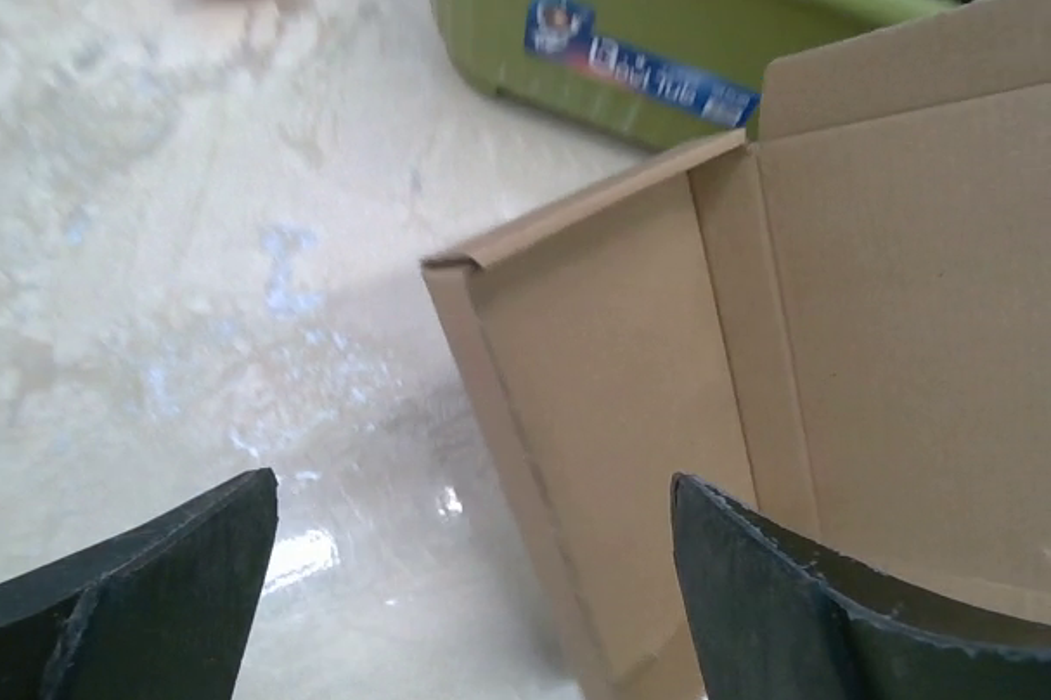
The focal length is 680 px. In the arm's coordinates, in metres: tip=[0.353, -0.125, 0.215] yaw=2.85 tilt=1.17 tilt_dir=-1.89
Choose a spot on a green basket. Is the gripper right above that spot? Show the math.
Green basket: at (714, 14)
Spot straight below the gripper: (462, 555)
Gap right in the image ≈ 0.101 m
Gap up in the image ≈ 0.211 m
Image right, in the arm's axes = (cos(yaw), sin(yaw)) = (cos(2.85), sin(2.85)) = (-0.958, 0.287)
Image up, in the arm's axes = (-sin(yaw), cos(yaw)) = (-0.287, -0.958)
Move = gap right · image right + gap up · image up = 0.101 · (-0.958, 0.287) + 0.211 · (-0.287, -0.958) = (-0.157, -0.173) m
Goal = tip + move = (0.353, -0.125) + (-0.157, -0.173) = (0.196, -0.298) m
Length of the move = √((-0.157)² + (-0.173)²) = 0.234 m
Lined up (within 0.02 m)? 0.234 ≥ 0.02, so no
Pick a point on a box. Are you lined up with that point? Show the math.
Box: at (792, 317)
Spot straight below the gripper: (462, 555)
Gap right in the image ≈ 0.123 m
Gap up in the image ≈ 0.080 m
Image right, in the arm's axes = (cos(yaw), sin(yaw)) = (cos(2.85), sin(2.85)) = (-0.958, 0.287)
Image up, in the arm's axes = (-sin(yaw), cos(yaw)) = (-0.287, -0.958)
Move = gap right · image right + gap up · image up = 0.123 · (-0.958, 0.287) + 0.080 · (-0.287, -0.958) = (-0.141, -0.041) m
Goal = tip + move = (0.353, -0.125) + (-0.141, -0.041) = (0.212, -0.166) m
Length of the move = √((-0.141)² + (-0.041)²) = 0.147 m
Lined up (within 0.02 m)? 0.147 ≥ 0.02, so no
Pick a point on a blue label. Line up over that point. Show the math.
Blue label: at (560, 33)
Spot straight below the gripper: (462, 555)
Gap right in the image ≈ 0.042 m
Gap up in the image ≈ 0.239 m
Image right, in the arm's axes = (cos(yaw), sin(yaw)) = (cos(2.85), sin(2.85)) = (-0.958, 0.287)
Image up, in the arm's axes = (-sin(yaw), cos(yaw)) = (-0.287, -0.958)
Move = gap right · image right + gap up · image up = 0.042 · (-0.958, 0.287) + 0.239 · (-0.287, -0.958) = (-0.109, -0.217) m
Goal = tip + move = (0.353, -0.125) + (-0.109, -0.217) = (0.244, -0.342) m
Length of the move = √((-0.109)² + (-0.217)²) = 0.243 m
Lined up before moving (within 0.02 m)? 0.243 ≥ 0.02, so no
